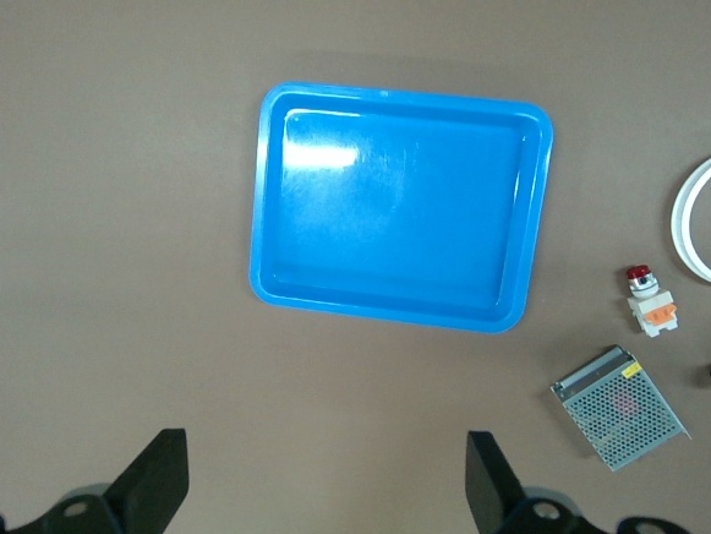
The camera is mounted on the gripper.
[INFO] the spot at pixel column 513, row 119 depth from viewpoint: 0.535 m
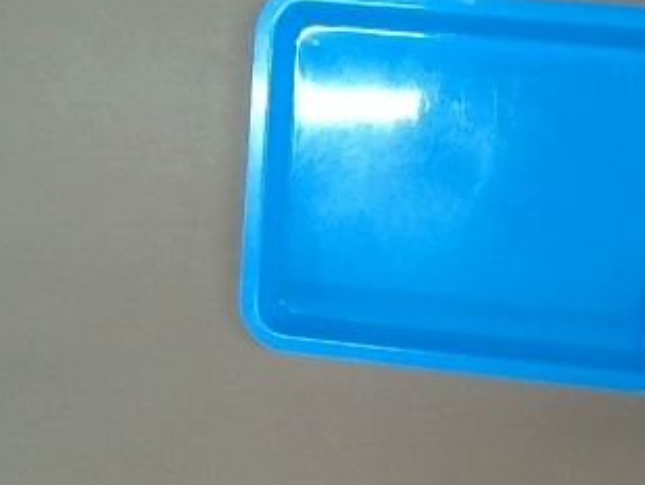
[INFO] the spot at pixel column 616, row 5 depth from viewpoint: 0.561 m
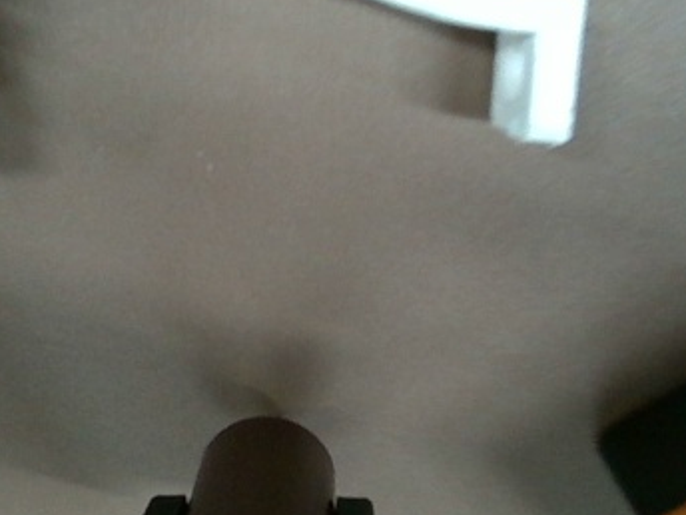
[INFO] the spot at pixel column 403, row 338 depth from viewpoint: 0.172 m
